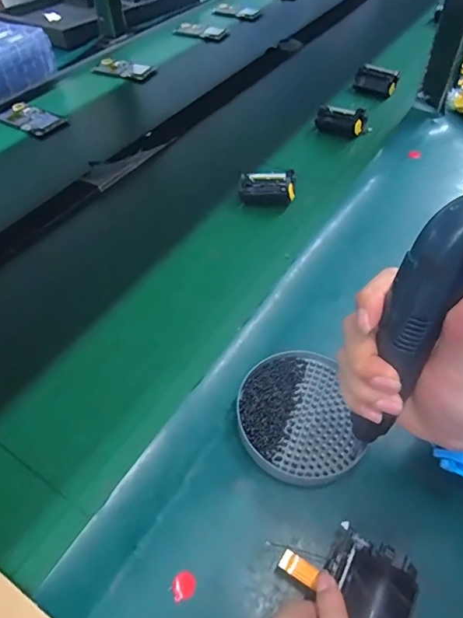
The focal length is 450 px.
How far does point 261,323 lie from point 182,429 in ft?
0.43

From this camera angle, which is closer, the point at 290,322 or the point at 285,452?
the point at 285,452

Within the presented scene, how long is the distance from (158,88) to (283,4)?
1.531 feet

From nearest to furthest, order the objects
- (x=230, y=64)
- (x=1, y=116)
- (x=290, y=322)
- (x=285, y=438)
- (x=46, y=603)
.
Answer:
(x=46, y=603)
(x=285, y=438)
(x=290, y=322)
(x=1, y=116)
(x=230, y=64)

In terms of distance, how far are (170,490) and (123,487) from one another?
0.04 m

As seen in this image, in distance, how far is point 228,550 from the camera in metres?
0.33

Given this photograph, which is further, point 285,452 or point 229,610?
point 285,452

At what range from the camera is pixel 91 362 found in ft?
1.50

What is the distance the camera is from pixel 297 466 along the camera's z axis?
1.184 feet

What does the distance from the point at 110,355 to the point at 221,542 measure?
215 mm

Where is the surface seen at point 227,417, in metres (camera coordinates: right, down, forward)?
(-0.003, 0.095, 0.393)

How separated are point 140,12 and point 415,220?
946mm

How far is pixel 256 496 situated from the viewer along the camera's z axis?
35.4 cm

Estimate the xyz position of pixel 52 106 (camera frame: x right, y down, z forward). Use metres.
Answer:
(-0.344, -0.391, 0.847)

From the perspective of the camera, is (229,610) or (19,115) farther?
(19,115)

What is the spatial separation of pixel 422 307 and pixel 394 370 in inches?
1.86

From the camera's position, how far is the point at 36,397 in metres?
0.42

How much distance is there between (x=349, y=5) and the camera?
116.2 centimetres

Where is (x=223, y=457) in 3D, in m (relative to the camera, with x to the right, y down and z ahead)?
(-0.006, 0.123, 0.373)

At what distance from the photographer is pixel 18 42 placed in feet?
2.52

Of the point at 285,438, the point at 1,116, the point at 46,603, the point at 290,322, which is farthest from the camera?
the point at 1,116

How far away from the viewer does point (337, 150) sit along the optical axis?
0.69 m

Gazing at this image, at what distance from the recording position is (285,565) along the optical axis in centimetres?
31.1
